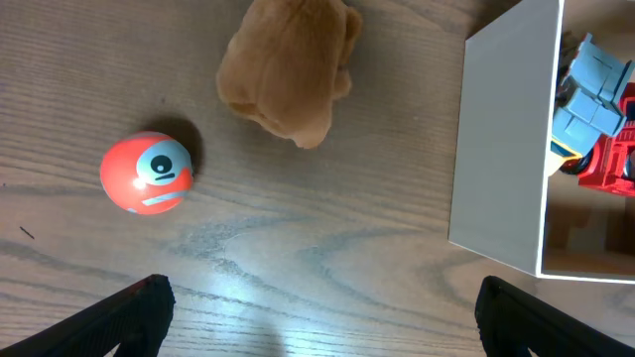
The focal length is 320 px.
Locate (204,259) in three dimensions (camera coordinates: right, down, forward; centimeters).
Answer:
(-9.7, 6.7, 26.7)

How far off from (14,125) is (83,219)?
88 mm

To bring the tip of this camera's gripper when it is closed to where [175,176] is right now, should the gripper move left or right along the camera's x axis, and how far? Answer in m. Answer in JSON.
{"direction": "left", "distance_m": 0.099}

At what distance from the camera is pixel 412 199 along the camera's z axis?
0.954 feet

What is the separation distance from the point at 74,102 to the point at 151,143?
97 mm

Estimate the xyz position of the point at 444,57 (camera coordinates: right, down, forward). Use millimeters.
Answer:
(111, -111, 292)

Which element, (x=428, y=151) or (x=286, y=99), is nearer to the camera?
(x=286, y=99)

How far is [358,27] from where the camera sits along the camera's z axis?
0.241 meters

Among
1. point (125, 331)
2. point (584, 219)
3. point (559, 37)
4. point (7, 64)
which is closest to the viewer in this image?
point (125, 331)

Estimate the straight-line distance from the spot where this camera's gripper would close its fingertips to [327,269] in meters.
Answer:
0.192

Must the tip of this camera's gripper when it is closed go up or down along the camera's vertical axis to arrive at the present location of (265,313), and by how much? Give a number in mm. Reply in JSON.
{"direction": "down", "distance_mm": 82}

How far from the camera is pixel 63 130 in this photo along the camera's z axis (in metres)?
0.250

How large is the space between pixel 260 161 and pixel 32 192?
0.178 metres

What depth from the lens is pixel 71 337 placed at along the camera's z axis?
0.064 metres

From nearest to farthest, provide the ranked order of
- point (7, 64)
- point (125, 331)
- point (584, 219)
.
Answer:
point (125, 331) → point (7, 64) → point (584, 219)

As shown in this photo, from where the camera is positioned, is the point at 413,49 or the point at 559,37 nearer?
the point at 559,37

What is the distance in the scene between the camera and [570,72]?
0.756 feet

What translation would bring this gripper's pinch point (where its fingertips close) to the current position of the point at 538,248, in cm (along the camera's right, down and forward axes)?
(12.1, 0.5, 8.2)

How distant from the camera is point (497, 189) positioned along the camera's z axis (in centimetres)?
22.2

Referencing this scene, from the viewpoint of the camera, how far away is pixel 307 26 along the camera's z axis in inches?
7.81

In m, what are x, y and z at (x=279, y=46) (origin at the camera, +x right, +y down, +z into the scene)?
(-0.026, -0.081, 0.196)

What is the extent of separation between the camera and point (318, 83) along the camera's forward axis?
0.210m

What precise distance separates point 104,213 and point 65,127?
7.4 centimetres

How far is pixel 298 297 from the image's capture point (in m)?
0.279

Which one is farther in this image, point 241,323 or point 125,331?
point 241,323

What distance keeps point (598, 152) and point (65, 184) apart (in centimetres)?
43.2

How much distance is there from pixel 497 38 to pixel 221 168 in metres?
0.236
